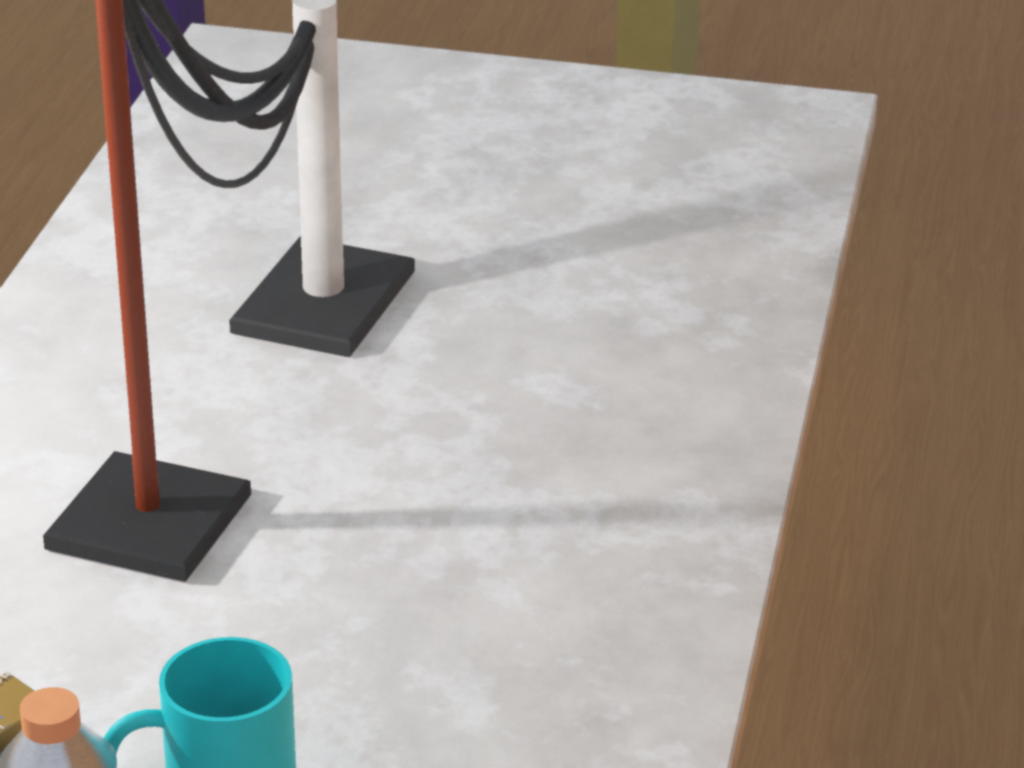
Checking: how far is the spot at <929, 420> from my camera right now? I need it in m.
3.39 metres.

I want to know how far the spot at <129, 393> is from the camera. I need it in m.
1.68 metres.

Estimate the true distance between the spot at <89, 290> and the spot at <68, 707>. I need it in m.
0.65 metres.

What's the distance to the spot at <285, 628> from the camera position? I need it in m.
1.65 metres.

